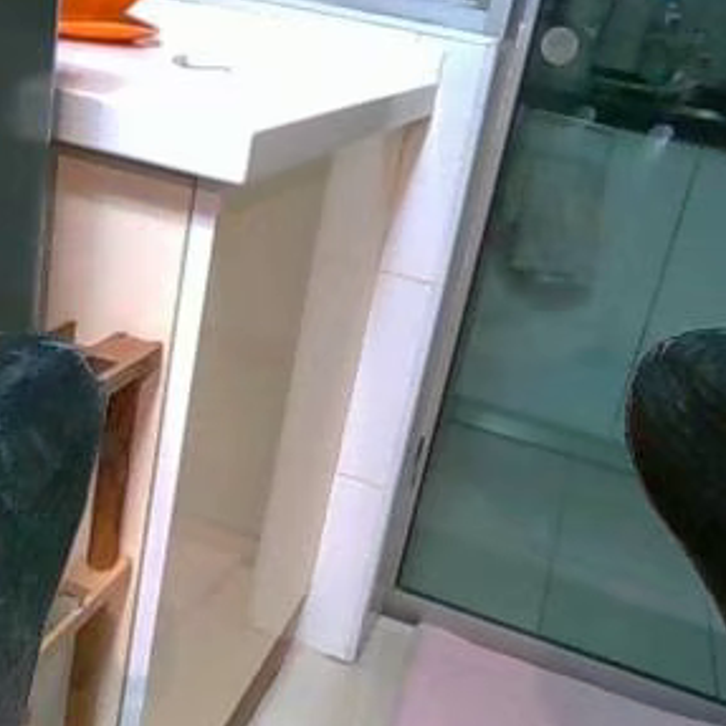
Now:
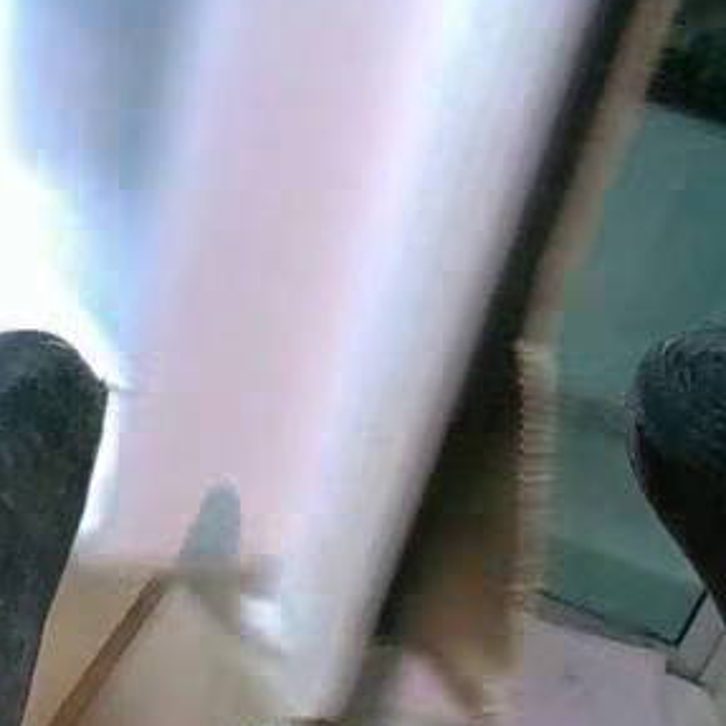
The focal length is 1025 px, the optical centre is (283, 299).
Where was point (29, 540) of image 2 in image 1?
on the gripper
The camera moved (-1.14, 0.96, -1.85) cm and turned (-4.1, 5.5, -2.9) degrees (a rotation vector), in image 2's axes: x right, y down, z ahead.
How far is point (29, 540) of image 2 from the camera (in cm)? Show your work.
Match in image 1: it moves with the camera, so can't triangulate
Estimated depth: about 7.6 cm
